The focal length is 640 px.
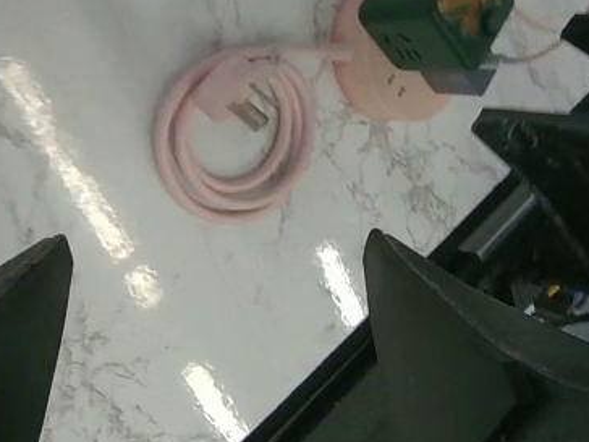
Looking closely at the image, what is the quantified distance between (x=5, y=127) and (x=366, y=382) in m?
0.32

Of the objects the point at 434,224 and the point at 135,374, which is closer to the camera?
the point at 135,374

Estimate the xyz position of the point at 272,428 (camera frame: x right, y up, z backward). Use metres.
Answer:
(-0.016, -0.139, -0.441)

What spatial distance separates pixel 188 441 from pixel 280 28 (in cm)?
25.5

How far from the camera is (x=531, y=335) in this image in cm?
9.1

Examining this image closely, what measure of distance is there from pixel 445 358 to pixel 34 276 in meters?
0.07

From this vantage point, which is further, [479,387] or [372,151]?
[372,151]

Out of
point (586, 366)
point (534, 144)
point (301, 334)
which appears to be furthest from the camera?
point (301, 334)

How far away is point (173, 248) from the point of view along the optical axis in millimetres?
357

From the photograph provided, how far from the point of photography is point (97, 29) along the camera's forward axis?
11.90 inches

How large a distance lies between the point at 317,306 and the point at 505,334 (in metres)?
0.35

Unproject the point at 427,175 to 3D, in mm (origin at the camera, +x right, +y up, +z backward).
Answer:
(99, 35, -489)

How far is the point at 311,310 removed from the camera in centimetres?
43.6

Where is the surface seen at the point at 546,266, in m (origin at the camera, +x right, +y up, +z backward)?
(0.213, -0.038, -0.574)

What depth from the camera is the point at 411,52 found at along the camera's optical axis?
369 mm

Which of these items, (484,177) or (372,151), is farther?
(484,177)

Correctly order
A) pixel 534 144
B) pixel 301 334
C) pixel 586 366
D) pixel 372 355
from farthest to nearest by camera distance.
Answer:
pixel 372 355 > pixel 301 334 > pixel 534 144 > pixel 586 366

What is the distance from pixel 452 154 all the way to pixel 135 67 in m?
0.28

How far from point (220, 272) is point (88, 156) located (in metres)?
0.11

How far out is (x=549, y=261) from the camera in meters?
0.57

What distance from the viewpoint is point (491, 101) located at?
1.712 ft

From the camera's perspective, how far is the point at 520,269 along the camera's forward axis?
575 mm

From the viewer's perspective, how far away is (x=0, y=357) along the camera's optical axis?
0.10 meters
